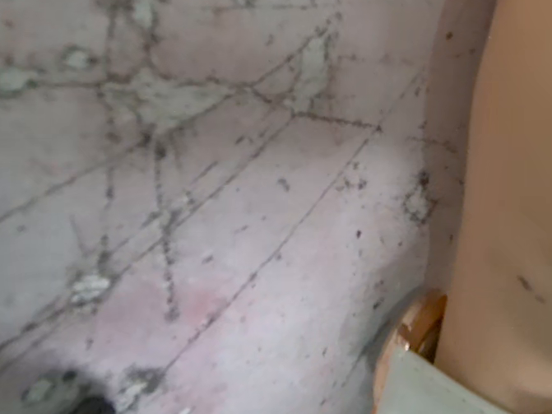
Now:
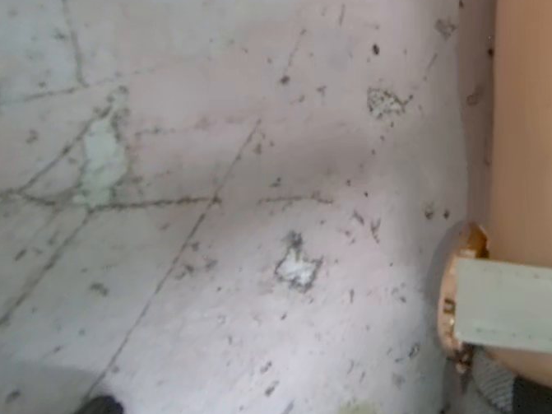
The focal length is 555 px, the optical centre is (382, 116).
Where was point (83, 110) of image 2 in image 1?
[308, 27]
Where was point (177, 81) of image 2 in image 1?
[376, 18]
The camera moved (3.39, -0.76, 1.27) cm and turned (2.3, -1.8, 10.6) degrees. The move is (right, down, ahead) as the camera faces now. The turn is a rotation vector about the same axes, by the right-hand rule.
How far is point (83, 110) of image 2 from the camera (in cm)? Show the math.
Same point in image 1: (308, 27)
Lens distortion: small, but non-square pixels can throw off triangulation
Estimated depth ~ 8.5 cm
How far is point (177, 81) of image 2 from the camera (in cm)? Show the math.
Same point in image 1: (376, 18)
Lens distortion: small, but non-square pixels can throw off triangulation
Estimated depth ~ 9.4 cm
